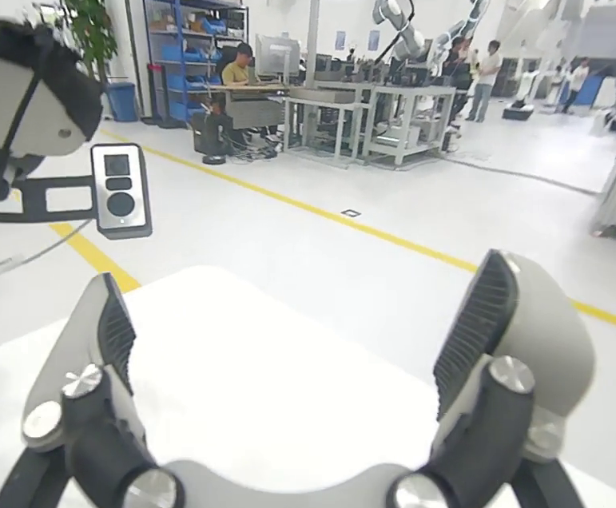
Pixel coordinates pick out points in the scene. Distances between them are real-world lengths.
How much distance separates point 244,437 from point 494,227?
2.762 m

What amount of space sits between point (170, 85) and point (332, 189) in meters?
3.114

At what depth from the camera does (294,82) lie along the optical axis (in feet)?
13.577

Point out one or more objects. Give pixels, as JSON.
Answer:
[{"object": "zip tie", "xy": [17, 118]}]

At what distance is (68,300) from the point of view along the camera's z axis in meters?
1.583

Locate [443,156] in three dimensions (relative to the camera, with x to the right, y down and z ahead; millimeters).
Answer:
(1629, -1187, 4405)

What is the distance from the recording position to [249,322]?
0.539 meters

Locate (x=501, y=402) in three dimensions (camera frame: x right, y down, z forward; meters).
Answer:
(0.035, 0.027, 0.066)

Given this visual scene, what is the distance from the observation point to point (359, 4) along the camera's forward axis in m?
4.278

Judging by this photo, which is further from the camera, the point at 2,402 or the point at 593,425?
the point at 593,425

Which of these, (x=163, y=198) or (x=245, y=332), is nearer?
(x=245, y=332)

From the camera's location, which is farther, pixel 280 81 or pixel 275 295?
pixel 280 81

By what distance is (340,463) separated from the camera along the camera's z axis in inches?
13.94

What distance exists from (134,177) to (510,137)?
19.890ft

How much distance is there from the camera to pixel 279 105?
13.542ft

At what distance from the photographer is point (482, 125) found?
19.088 ft

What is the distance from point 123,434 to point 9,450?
38.7cm

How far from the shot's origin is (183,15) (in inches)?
171.96
